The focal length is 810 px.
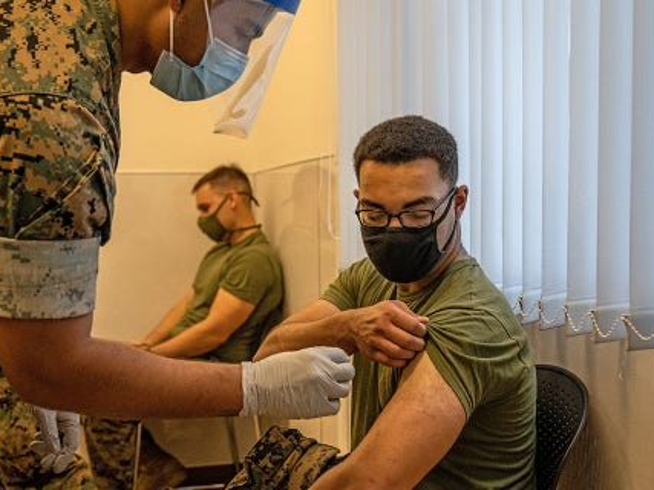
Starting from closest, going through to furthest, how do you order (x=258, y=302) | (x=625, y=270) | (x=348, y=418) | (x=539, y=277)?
(x=625, y=270), (x=539, y=277), (x=348, y=418), (x=258, y=302)

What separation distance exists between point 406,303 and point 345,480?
460 millimetres

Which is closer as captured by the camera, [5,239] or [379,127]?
[5,239]

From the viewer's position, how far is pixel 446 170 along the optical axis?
164 centimetres

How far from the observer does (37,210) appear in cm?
85

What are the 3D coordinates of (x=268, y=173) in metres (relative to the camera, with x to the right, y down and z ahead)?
(-0.26, -0.32, 3.67)

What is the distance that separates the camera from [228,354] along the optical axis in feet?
10.7

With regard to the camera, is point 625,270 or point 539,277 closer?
point 625,270

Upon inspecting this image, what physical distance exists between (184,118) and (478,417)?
294cm

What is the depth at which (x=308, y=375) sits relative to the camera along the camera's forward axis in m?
1.12

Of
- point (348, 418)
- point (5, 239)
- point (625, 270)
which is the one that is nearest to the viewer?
point (5, 239)

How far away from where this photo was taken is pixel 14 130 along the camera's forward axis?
0.84 meters

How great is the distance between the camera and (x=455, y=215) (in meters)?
1.66

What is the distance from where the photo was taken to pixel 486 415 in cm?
148

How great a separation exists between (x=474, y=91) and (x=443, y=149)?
362mm

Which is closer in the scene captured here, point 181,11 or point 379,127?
point 181,11

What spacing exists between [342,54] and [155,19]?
1.70 meters

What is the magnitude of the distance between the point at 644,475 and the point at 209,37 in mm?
1117

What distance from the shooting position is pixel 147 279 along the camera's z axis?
13.3 ft

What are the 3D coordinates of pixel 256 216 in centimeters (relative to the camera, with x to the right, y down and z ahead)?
(-35, -14, 396)

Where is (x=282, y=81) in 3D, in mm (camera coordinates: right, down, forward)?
(-188, -688, 3405)

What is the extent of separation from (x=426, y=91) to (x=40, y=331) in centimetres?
143

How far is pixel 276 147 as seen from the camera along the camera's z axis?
3.53 m
